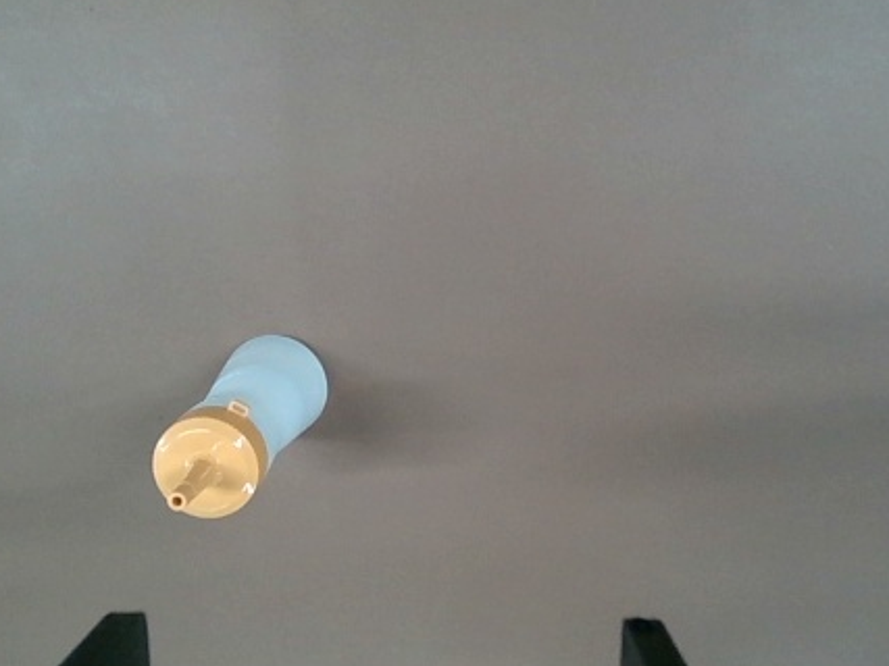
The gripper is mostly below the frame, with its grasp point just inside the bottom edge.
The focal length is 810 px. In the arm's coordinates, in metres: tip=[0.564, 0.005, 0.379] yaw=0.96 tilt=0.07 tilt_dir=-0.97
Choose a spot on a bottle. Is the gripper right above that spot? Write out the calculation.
Bottle: pixel (242, 433)
Spot straight below the gripper: (437, 327)
Gap right in the image ≈ -0.092 m
Gap up in the image ≈ -0.025 m
Image right, in the arm's axes = (cos(yaw), sin(yaw)) = (cos(0.96), sin(0.96)) = (0.574, 0.819)
Image up, in the arm's axes = (-sin(yaw), cos(yaw)) = (-0.819, 0.574)
Move = gap right × image right + gap up × image up = -0.092 × (0.574, 0.819) + (-0.025) × (-0.819, 0.574) = (-0.032, -0.090) m
Target = tip + move = (0.564, 0.005) + (-0.032, -0.090) = (0.532, -0.085) m
Length of the move = √((-0.032)² + (-0.090)²) = 0.096 m
Lined up (within 0.02 m)? 0.096 ≥ 0.02, so no
